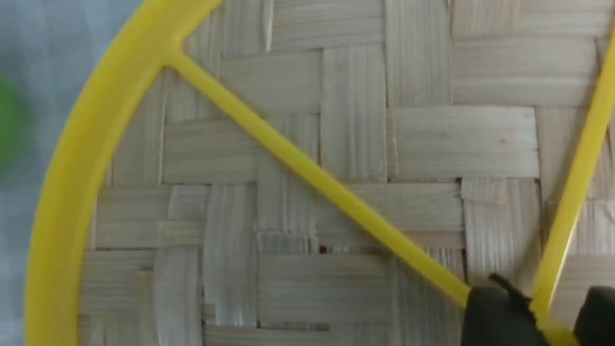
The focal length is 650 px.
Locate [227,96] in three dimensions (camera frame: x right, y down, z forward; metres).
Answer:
(-0.019, -0.018, 0.154)

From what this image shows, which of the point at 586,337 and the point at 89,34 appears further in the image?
the point at 89,34

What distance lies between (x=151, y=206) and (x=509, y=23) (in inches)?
3.62

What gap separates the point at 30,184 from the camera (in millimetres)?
463

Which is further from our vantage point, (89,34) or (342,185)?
(89,34)

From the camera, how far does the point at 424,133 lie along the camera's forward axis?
0.470 feet

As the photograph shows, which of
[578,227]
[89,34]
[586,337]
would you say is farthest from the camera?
[89,34]

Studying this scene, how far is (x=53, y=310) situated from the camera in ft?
0.502

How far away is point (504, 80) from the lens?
0.143 m

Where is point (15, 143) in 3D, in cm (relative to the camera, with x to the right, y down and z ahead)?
(-20.0, -2.0, 44.2)

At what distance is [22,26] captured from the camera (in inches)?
19.32

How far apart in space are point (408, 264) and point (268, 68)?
0.184ft

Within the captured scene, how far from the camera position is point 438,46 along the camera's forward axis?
14.8 centimetres

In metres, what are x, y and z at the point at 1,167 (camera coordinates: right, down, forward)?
(-0.218, -0.004, 0.461)

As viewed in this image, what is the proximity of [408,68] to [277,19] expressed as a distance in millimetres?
34

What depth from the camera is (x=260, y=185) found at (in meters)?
0.149

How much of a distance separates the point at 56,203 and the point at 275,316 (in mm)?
61

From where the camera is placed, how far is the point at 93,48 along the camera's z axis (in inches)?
18.86

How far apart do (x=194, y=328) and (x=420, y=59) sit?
0.079 metres

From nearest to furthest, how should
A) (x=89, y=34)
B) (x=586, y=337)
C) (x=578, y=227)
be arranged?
(x=586, y=337) → (x=578, y=227) → (x=89, y=34)

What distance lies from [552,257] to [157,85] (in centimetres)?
9.8

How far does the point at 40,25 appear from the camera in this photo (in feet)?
1.603

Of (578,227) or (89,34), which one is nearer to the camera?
(578,227)
